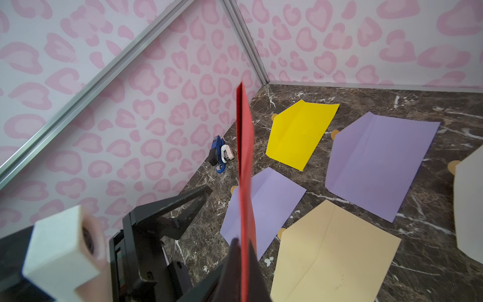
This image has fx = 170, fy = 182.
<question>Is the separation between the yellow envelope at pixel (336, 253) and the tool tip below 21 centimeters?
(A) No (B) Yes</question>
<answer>(A)</answer>
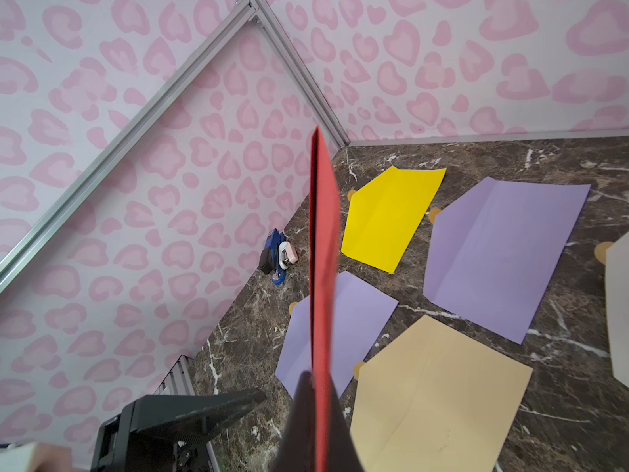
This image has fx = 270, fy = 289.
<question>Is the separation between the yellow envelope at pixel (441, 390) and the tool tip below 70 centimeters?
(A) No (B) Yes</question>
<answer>(B)</answer>
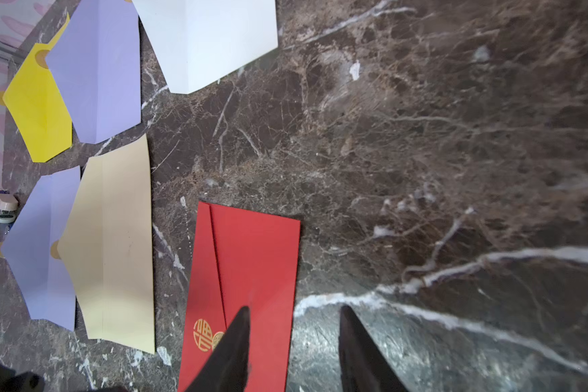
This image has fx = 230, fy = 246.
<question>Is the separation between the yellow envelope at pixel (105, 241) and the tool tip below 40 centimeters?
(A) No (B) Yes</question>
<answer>(B)</answer>
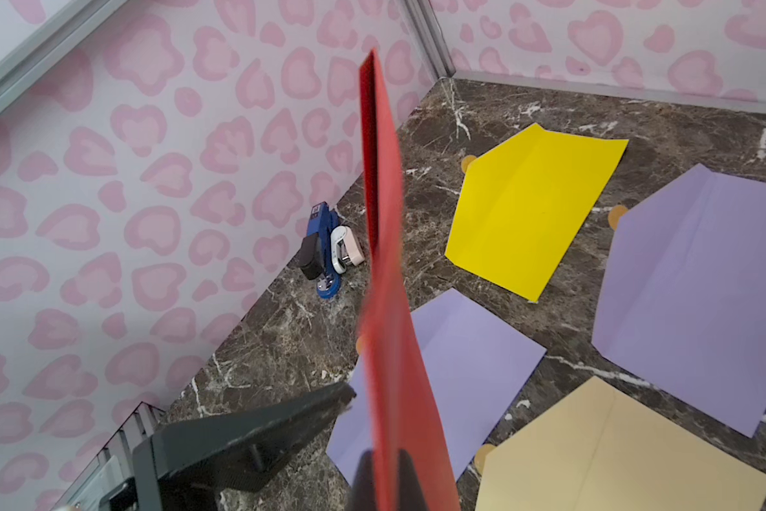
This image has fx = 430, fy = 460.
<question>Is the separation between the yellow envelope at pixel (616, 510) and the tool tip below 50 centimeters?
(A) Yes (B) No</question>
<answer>(A)</answer>
